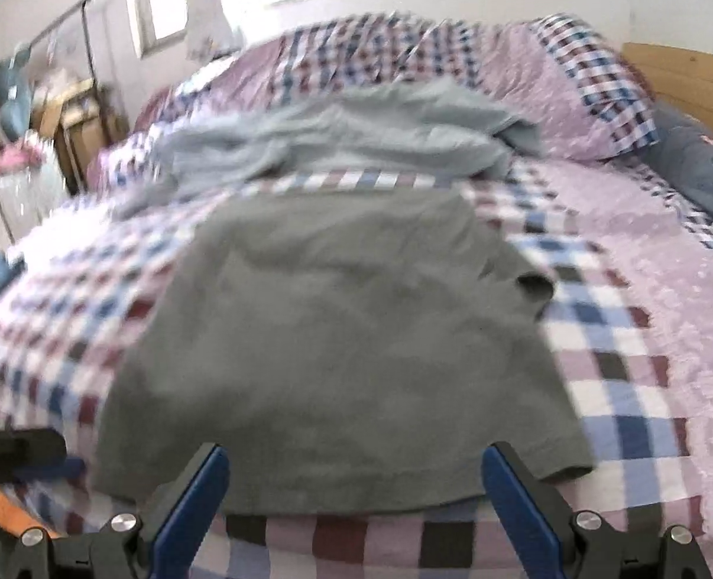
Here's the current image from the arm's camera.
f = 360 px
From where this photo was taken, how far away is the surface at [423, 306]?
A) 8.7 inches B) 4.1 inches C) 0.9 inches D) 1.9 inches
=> A
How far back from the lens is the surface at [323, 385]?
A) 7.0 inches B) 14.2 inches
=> A
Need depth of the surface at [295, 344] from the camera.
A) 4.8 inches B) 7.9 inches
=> B
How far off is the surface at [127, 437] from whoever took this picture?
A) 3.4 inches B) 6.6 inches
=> B
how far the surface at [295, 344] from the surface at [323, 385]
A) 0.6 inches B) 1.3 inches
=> B
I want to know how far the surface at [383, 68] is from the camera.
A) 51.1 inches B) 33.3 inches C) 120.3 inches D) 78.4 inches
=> B
